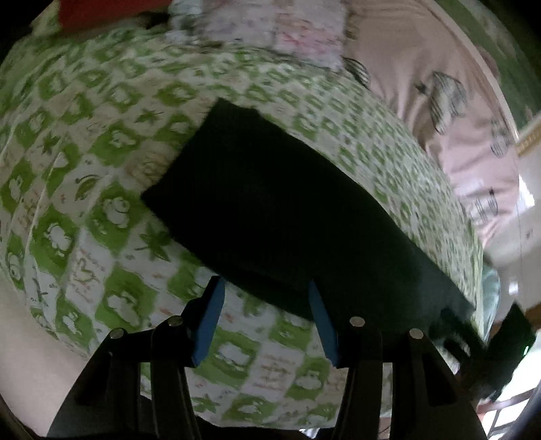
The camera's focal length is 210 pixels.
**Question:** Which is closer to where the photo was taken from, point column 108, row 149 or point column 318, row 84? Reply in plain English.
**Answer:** Point column 108, row 149.

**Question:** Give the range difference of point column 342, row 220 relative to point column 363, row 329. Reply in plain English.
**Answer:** That's about 5.8in.

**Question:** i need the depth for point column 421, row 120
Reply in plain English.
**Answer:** Close to 17.3in.

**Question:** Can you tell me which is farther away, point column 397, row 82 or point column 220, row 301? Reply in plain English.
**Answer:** The more distant is point column 397, row 82.

